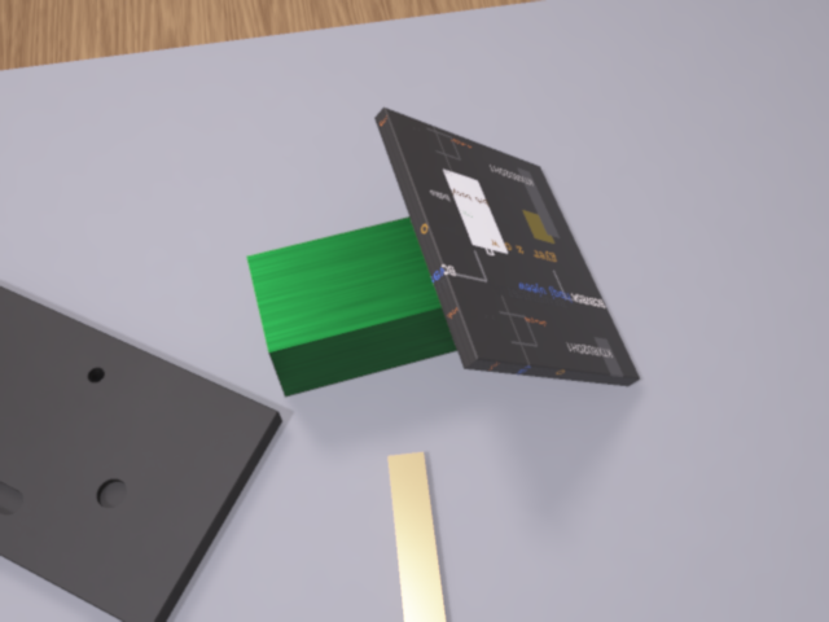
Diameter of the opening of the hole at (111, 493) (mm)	11
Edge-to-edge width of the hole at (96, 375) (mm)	7
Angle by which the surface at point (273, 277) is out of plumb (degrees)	90
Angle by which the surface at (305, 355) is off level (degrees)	90
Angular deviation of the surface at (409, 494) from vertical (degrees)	90
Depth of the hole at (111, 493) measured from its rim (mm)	4
